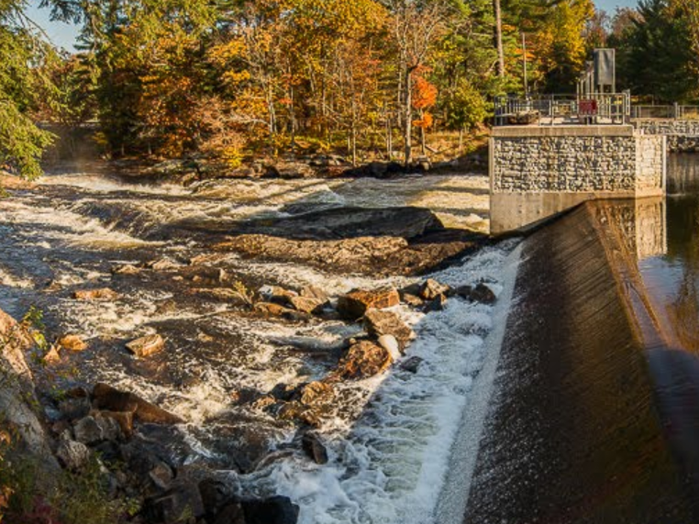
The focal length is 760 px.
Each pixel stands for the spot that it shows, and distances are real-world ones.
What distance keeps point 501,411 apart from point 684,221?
554 inches

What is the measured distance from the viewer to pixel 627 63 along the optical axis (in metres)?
68.0

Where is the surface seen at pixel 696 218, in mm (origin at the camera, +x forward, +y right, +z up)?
(23483, 10858, 1347)

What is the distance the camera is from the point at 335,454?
11.8 m

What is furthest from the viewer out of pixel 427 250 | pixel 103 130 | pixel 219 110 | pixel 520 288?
pixel 103 130

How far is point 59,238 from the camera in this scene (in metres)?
28.5

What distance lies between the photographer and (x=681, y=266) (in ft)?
55.8

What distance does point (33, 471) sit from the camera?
7.73m

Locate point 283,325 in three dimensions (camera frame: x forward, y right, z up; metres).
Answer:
(17.69, -1.52, -1.46)

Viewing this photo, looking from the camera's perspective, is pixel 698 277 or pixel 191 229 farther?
pixel 191 229

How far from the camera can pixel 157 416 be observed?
12.7 m

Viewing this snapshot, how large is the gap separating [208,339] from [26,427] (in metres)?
7.44

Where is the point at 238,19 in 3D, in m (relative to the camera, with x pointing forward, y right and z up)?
(50.91, -7.34, 16.11)

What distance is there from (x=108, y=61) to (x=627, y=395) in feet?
32.6

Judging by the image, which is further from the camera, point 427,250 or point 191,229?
point 191,229

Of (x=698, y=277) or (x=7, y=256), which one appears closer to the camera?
(x=698, y=277)

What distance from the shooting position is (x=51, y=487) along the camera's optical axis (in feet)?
26.9

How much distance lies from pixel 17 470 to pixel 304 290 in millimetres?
12245

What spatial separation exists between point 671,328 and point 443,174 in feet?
107

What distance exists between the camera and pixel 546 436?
33.1 ft

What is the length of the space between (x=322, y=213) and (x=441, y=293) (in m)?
13.2

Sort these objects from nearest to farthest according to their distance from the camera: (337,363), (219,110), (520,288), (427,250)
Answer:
(337,363)
(520,288)
(427,250)
(219,110)

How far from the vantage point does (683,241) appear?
1988 cm
